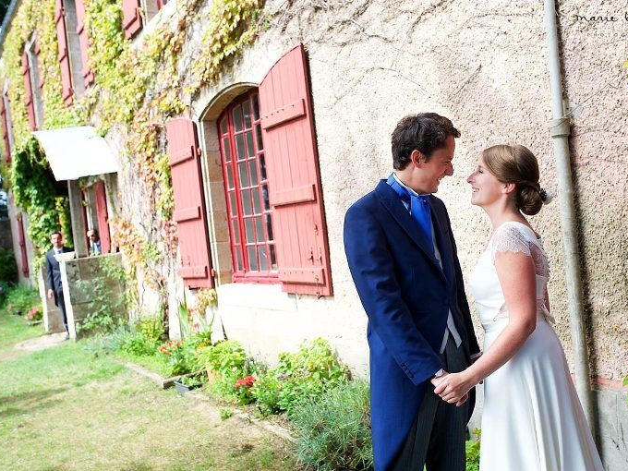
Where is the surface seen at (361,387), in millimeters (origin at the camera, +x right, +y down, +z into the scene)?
(324, 1034, 4252)

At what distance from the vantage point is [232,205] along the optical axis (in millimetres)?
6763

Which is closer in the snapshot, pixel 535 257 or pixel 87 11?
pixel 535 257

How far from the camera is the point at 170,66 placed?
23.6 feet

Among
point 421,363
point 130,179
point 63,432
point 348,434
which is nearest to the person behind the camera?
point 421,363

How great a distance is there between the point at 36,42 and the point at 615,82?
13.1 meters

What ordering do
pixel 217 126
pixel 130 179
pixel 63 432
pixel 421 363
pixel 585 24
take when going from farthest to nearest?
pixel 130 179 → pixel 217 126 → pixel 63 432 → pixel 585 24 → pixel 421 363

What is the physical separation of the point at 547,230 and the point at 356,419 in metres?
1.62

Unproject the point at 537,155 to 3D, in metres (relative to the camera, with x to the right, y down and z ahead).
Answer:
(1.18, -0.42, 3.28)

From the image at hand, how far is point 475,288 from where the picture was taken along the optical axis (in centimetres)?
219

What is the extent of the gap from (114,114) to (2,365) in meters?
3.74

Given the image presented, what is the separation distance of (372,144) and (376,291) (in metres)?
2.54

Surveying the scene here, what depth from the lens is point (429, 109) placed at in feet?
12.8

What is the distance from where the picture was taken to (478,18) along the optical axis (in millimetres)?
3500

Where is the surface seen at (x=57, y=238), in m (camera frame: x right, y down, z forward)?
(-3.98, 0.05, 9.82)

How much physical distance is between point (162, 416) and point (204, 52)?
11.5ft

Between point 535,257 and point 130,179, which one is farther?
point 130,179

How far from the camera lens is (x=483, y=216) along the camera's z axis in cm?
367

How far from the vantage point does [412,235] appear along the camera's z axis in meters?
2.13

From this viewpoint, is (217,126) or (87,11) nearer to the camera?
(217,126)

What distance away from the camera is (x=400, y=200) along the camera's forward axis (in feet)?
7.20

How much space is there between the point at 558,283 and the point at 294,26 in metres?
3.03

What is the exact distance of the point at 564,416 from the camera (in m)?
2.07
